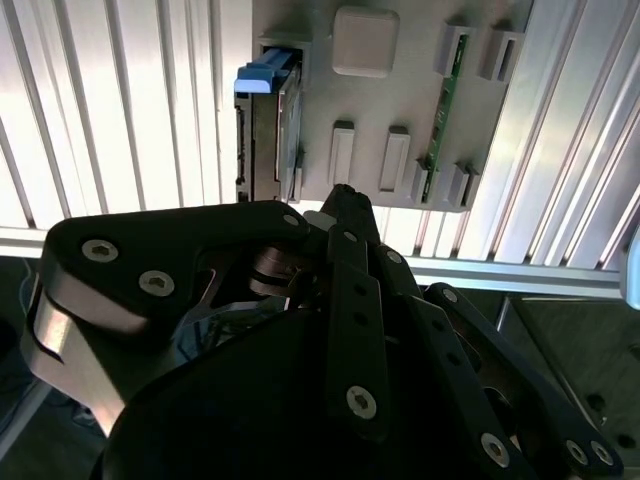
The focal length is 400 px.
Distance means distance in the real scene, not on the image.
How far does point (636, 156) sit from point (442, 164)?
0.18m

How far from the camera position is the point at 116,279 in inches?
2.85

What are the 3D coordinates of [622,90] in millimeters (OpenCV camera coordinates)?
(252, -122, 325)

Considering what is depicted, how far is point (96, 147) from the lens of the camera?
14.16 inches

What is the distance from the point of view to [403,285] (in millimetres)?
111

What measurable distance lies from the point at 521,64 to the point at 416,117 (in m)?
0.09

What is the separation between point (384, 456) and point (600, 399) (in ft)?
6.58

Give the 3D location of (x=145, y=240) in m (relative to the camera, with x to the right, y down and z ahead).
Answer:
(-0.037, 0.001, 0.084)

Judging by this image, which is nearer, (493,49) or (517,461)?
(517,461)

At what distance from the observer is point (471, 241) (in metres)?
0.40

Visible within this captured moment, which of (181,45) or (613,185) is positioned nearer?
(181,45)

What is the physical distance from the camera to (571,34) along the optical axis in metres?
0.30

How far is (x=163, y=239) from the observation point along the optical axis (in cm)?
8.6

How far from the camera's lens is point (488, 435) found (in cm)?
6.8

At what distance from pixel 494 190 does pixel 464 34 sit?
5.89 inches

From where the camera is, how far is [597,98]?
329 mm

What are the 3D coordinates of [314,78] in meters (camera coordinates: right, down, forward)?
(-0.004, -0.129, 0.319)

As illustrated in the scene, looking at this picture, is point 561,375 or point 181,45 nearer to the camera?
point 181,45

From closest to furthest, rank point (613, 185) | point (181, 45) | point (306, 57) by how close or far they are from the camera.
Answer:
point (306, 57), point (181, 45), point (613, 185)

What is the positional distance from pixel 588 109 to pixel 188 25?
1.108ft

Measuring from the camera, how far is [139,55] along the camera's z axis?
0.32m

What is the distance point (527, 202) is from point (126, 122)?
0.38 meters

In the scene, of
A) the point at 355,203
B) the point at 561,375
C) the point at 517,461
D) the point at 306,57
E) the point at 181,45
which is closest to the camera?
the point at 517,461
